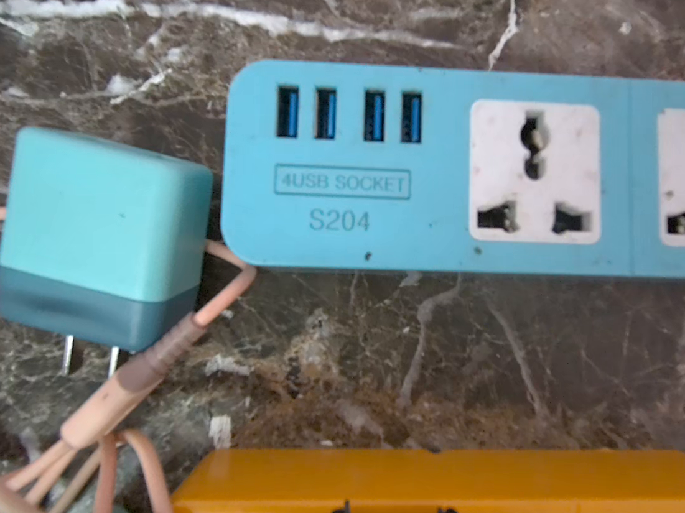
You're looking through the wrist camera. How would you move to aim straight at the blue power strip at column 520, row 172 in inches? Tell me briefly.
About 1 in to the right and 2 in up.
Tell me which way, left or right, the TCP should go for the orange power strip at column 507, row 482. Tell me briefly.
My answer: right.
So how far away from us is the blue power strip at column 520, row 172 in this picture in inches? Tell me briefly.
About 4 in.
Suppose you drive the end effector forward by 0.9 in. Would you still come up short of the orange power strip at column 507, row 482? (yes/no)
no
